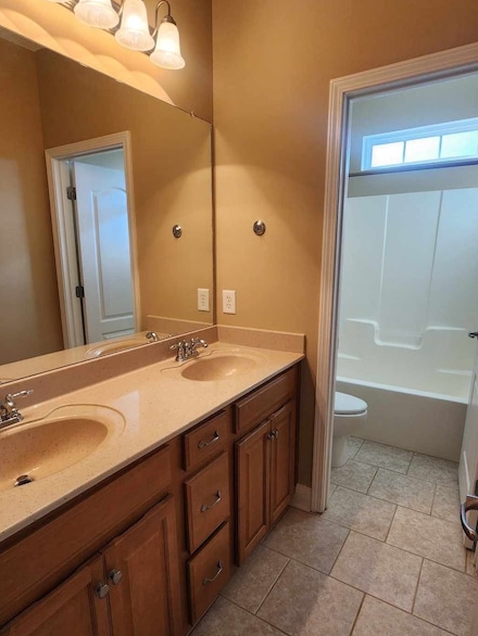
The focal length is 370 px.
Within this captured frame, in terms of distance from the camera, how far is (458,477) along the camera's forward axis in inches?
83.8

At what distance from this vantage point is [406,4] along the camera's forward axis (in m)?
1.49

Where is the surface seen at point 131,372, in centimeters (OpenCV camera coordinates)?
(-47, 25, 161)

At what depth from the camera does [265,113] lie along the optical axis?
1.84 m

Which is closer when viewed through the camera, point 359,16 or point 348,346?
point 359,16

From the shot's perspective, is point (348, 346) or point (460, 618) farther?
point (348, 346)

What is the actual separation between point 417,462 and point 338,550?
101 centimetres

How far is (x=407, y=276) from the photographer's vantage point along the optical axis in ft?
10.6

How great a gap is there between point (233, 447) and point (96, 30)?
64.3 inches

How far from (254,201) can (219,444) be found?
1.23 metres

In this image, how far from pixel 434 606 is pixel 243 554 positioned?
2.55 ft

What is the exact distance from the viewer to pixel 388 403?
2564 mm

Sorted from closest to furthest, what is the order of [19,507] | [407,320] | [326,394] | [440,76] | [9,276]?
[19,507] → [9,276] → [440,76] → [326,394] → [407,320]

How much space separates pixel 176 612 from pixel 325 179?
180 centimetres

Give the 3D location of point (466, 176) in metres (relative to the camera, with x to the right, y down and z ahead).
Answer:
(1.71, -1.06, 2.86)

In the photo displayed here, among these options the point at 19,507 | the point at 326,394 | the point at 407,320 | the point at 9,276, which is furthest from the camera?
the point at 407,320

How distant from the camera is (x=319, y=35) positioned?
1668 mm

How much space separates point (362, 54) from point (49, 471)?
1.95 metres

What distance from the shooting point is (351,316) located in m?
3.56

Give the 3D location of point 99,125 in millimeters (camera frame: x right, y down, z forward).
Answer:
(-540, -739, 1448)

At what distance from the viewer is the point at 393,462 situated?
7.92 feet

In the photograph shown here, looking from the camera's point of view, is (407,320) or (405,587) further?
(407,320)

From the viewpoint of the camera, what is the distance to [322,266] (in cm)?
178
